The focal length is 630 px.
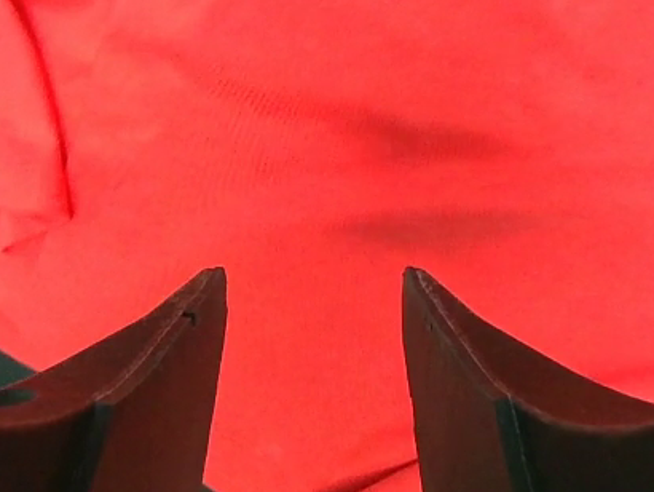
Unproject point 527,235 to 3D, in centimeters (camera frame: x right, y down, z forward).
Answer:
(7.2, -0.4, 22.6)

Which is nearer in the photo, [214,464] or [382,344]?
[382,344]

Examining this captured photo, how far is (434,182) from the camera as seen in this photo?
0.757 ft

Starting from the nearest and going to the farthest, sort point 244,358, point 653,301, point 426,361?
point 426,361, point 653,301, point 244,358

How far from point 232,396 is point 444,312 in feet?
0.60

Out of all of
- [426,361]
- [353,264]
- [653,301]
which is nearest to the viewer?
[426,361]

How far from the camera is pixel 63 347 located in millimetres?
294

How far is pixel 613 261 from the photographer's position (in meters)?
0.22

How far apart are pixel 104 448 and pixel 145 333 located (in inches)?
1.40

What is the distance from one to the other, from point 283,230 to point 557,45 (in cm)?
12.2

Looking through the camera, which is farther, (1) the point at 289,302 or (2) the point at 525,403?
(1) the point at 289,302

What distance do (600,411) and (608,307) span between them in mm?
169

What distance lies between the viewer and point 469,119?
223 millimetres

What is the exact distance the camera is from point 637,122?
0.681ft

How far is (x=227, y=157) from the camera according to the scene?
0.25 meters

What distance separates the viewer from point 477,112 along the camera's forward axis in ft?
0.73

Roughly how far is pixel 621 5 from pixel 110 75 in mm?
196

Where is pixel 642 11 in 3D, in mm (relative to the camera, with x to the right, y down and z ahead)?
(103, -76, 199)

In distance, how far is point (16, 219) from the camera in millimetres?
278

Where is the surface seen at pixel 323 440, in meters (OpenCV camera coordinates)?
(-0.002, 0.081, 0.268)

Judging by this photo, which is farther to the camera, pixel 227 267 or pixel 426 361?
pixel 227 267

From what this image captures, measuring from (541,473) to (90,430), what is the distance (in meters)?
0.04

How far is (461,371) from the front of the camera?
3.49 inches
